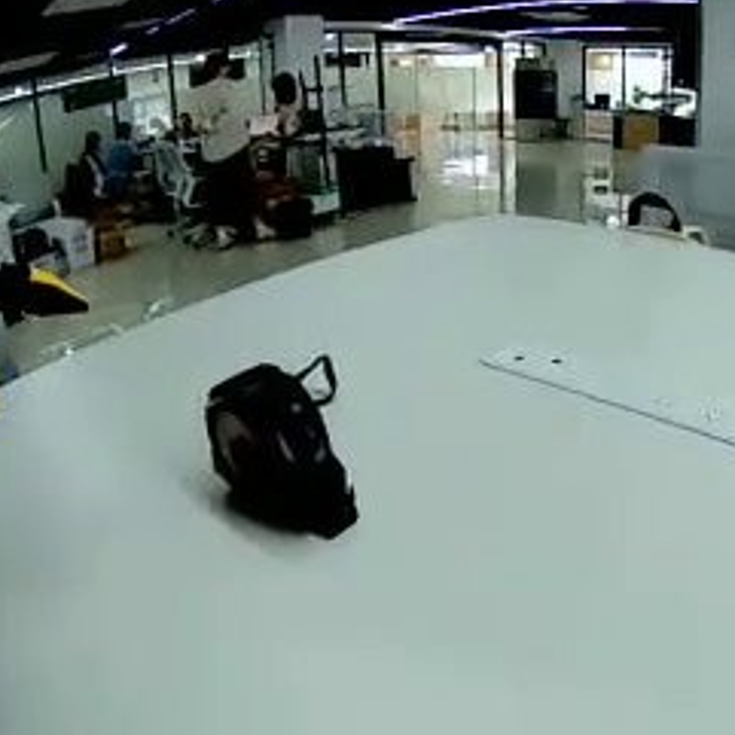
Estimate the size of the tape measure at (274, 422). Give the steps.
Physical size ≈ 10.0 cm
Opposite edges: (265, 363), (290, 529)
Apparent size = sqrt((290 - 265)^2 + (529 - 363)^2) = 168 px
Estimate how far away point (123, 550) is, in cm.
36.0
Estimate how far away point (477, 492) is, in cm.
40.4
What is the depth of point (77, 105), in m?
4.691
